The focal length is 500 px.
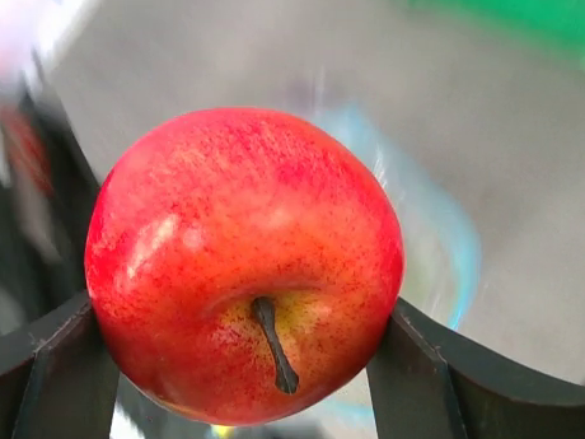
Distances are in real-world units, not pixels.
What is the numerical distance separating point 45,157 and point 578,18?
350 millimetres

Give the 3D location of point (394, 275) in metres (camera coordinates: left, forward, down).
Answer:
(-0.023, 0.116, 0.013)

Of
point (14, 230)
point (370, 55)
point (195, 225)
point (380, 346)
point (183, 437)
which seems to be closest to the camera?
point (195, 225)

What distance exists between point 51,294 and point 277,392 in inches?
4.73

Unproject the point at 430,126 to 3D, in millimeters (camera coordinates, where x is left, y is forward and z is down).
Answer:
(-103, 385, -70)

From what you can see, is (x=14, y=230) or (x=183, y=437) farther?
(x=183, y=437)

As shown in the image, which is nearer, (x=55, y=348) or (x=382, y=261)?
(x=55, y=348)

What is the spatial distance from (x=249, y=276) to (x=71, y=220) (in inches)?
5.03

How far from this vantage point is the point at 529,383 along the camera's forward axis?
0.075m

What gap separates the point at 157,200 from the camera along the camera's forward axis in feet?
0.317

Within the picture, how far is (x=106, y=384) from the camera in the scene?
0.380 feet

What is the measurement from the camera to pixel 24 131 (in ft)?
0.537

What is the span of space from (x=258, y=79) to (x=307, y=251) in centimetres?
35.8

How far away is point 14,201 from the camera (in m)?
0.162

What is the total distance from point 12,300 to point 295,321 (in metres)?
0.122

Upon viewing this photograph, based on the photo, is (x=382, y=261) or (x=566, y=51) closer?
(x=382, y=261)

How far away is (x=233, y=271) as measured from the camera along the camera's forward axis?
0.096 metres

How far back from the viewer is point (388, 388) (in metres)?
0.120

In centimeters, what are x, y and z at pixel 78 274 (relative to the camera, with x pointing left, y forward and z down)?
(9.1, 20.5, 2.3)

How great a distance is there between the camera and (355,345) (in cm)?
11.4

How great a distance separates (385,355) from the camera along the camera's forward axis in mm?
122

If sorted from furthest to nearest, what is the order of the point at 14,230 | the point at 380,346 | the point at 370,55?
1. the point at 370,55
2. the point at 14,230
3. the point at 380,346

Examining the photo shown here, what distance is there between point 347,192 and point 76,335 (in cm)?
6.3
